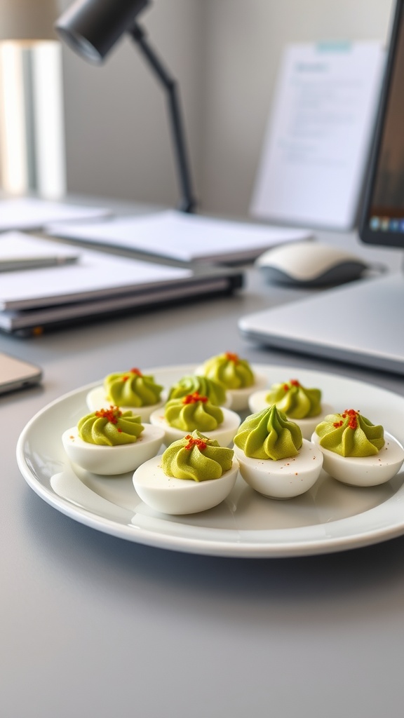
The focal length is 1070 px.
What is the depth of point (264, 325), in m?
0.799
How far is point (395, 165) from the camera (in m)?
0.834
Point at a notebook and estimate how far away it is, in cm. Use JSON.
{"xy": [182, 235], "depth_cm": 112.4}
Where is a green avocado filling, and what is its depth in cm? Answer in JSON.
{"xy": [196, 458], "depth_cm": 55.6}
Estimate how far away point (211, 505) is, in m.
0.556
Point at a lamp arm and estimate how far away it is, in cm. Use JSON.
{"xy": [173, 117], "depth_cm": 134.5}
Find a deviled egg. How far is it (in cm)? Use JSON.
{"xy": [188, 476], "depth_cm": 55.2}
